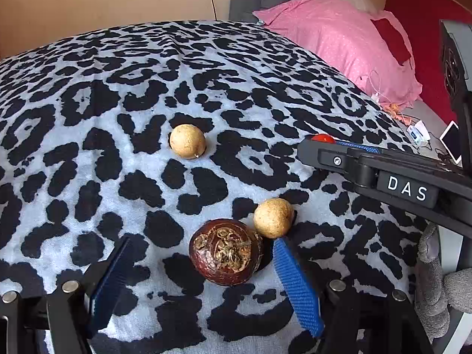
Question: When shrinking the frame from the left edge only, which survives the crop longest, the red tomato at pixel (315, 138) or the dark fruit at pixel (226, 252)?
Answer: the red tomato

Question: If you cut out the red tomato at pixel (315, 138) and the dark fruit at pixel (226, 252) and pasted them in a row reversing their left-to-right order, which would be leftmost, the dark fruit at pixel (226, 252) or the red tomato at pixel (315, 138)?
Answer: the red tomato

